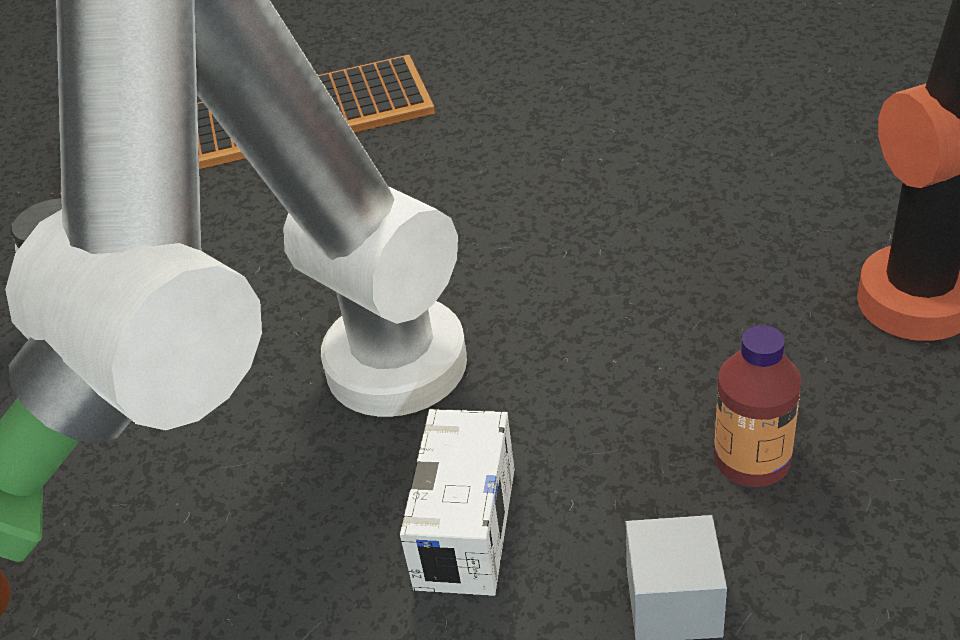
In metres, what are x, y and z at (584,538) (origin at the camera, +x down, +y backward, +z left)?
(0.167, -0.864, -0.080)

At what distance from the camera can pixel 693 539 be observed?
0.780 m

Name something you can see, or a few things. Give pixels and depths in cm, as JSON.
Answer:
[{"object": "bottle", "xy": [757, 410], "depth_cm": 82.5}, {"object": "box", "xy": [459, 502], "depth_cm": 81.3}]

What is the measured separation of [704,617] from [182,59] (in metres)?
0.494

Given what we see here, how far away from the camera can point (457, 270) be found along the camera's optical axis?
3.659 feet

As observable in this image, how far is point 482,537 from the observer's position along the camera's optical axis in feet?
2.584

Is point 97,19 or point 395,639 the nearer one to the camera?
point 97,19

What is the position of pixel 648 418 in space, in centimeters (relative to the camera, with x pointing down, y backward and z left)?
(8.3, -94.7, -14.1)

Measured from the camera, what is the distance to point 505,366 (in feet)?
3.312

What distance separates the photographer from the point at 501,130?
1292 millimetres

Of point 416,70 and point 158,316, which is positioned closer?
point 158,316

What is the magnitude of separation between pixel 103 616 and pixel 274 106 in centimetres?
41.0

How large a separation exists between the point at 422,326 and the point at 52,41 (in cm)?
90.7

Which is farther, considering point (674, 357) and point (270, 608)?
point (674, 357)

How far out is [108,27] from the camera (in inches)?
23.79

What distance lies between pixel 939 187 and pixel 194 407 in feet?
1.986

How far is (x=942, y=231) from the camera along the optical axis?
0.921 meters

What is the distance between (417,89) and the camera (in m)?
1.344
